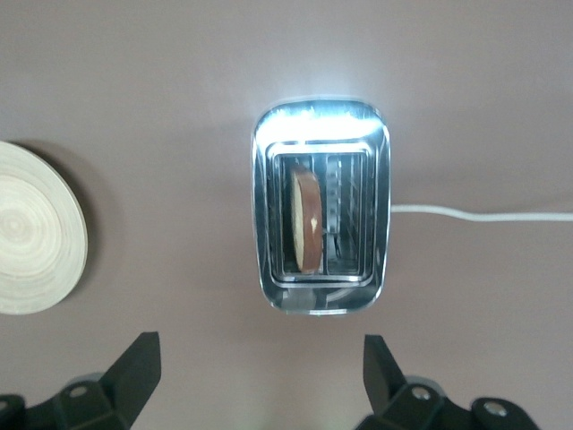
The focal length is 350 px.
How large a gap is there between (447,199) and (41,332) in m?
0.783

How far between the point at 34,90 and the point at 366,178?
21.69 inches

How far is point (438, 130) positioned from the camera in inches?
20.97

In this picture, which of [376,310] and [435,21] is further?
[376,310]

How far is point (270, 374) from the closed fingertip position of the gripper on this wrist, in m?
0.547

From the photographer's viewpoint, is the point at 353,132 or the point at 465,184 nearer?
the point at 353,132

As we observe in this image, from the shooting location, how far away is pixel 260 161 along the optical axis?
0.381 meters

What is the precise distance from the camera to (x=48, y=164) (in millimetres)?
548

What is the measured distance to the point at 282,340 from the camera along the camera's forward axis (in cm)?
63.6

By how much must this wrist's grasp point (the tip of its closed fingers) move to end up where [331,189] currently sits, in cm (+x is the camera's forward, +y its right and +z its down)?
(22.5, 5.9, -9.0)

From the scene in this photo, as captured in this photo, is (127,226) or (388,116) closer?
(388,116)

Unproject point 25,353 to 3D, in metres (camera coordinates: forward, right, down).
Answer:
(0.676, -0.518, 0.270)

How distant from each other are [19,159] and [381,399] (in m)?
0.653

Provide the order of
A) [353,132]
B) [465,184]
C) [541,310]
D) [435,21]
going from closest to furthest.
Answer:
1. [353,132]
2. [435,21]
3. [465,184]
4. [541,310]

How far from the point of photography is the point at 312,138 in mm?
368

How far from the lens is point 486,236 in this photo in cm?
56.7

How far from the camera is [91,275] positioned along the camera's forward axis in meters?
0.627

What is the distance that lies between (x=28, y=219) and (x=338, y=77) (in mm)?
576

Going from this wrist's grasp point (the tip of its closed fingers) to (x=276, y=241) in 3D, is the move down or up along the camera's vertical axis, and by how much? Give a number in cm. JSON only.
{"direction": "up", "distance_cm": 3.1}

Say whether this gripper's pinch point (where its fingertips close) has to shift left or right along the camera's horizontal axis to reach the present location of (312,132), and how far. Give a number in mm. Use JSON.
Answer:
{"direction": "right", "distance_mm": 36}

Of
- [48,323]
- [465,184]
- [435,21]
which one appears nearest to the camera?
[435,21]

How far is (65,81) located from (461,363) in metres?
0.829

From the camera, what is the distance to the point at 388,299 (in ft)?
1.982

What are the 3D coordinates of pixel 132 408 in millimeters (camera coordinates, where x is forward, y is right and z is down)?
(126, -58, 70)

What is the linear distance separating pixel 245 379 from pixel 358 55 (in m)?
0.601

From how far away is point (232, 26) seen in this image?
51.5 cm

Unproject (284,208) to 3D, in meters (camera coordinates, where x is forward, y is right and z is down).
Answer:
(0.398, -0.005, -0.009)
